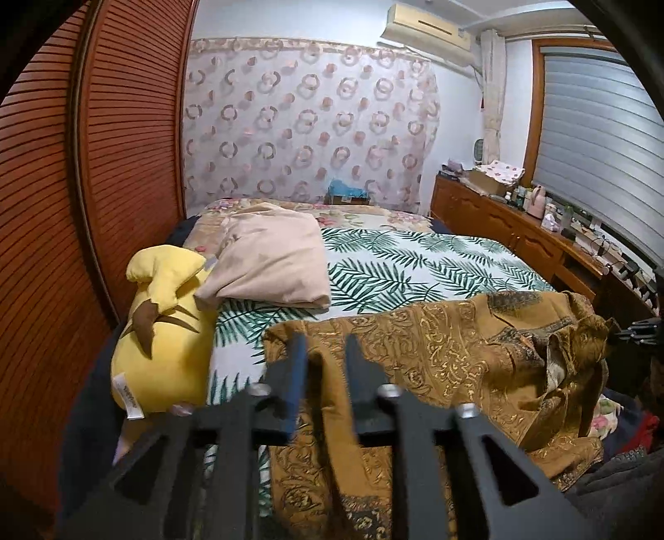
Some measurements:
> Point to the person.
I don't see a person.
> Give the pixel coordinates of the green-palm-leaf white bedsheet.
(415,261)
> From where this photo was taken, how far away is the golden-brown paisley garment at (456,353)? In centimeters, please.
24.4 cm
> is the spot at (433,113) nearer to camera compared to the spot at (162,285)
No
> Can you measure the spot at (289,69) to the spot at (296,126)? In centimeters, please.
51.1 cm
> At which pixel can you see the yellow plush toy, and how far away, in centimeters?
(162,332), 33.2 cm
